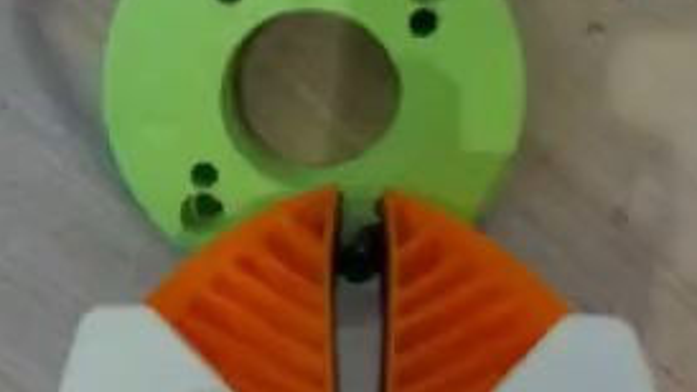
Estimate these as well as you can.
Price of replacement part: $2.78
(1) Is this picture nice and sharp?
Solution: No, it's rather blurry and low in detail.
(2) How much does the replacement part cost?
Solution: The replacement part costs $2.78.
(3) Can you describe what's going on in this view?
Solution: A gripper with two orange ribbed fingers and white parts reaches in from the bottom of the view. Its fingertips are close together around a small dark object, at the edge of a bright green ring-shaped piece with a big central opening and some smaller holes. Everything is seen against a greyish-brown, wood-like surface.
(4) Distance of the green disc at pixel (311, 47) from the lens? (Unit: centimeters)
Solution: approximately 21.1 cm
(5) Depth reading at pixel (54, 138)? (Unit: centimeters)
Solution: approximately 21.7 cm
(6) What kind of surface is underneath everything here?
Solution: It's a greyish-brown surface that looks like wood grain.
